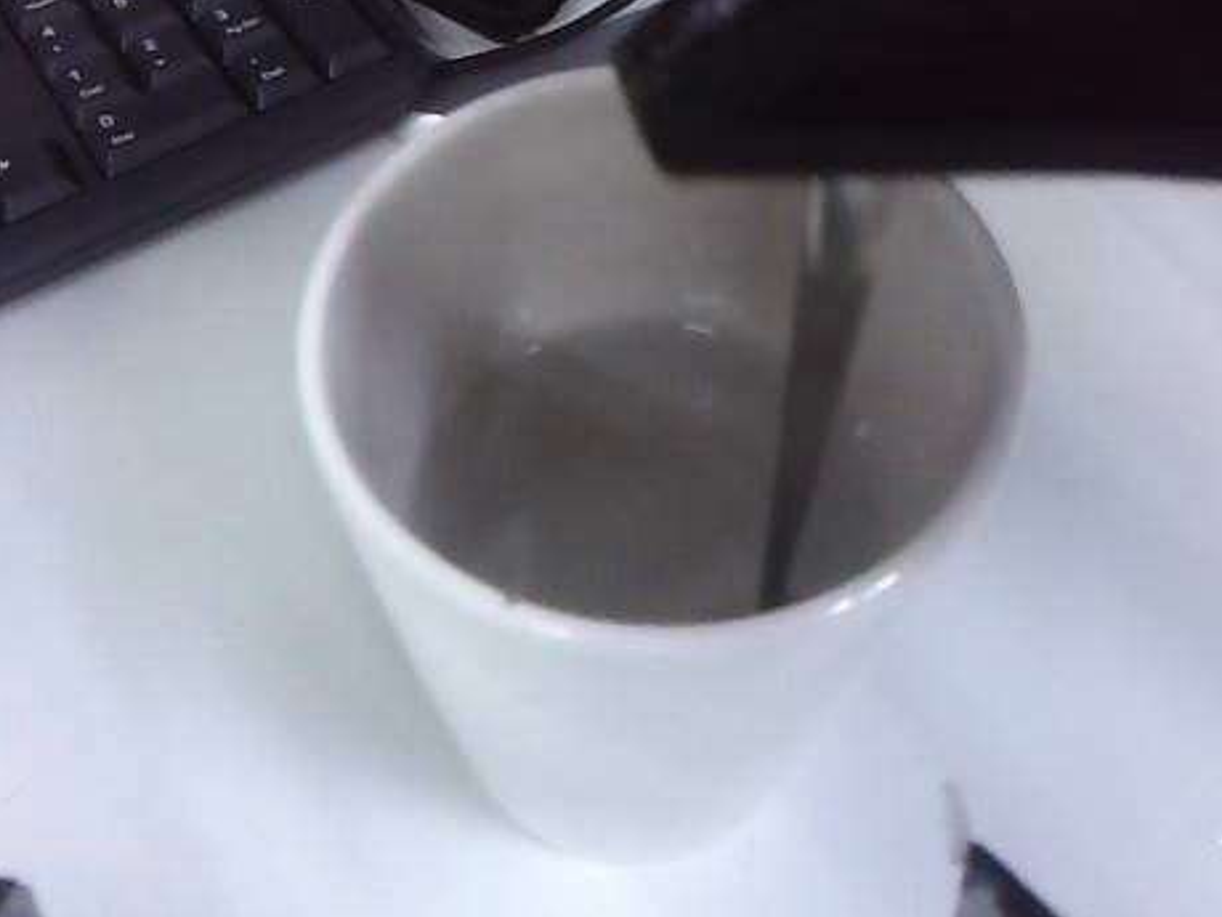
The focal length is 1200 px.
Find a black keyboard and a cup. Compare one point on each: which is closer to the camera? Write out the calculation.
Black keyboard: at (9, 81), depth ~ 29.8 cm
Cup: at (545, 322), depth ~ 19.1 cm
Comparison: 19.1 < 29.8
Closer to the camera: cup
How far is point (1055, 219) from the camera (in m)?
0.31
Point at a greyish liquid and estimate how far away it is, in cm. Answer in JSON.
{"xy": [551, 482], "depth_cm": 25.2}
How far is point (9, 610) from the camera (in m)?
0.25
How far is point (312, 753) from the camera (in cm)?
23.7
